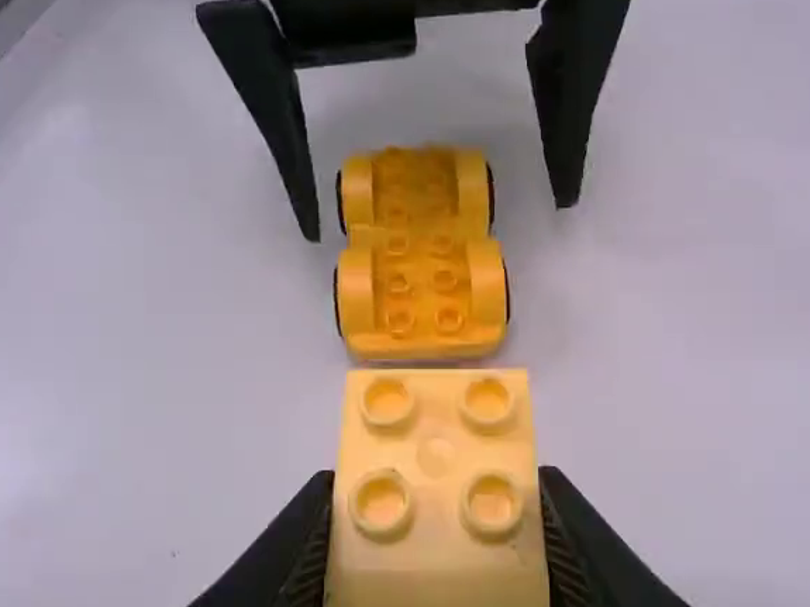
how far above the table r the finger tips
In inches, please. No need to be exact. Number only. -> 3
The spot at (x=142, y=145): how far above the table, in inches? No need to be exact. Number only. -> 0
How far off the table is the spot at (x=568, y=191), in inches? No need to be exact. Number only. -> 1
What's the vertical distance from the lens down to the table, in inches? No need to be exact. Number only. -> 7
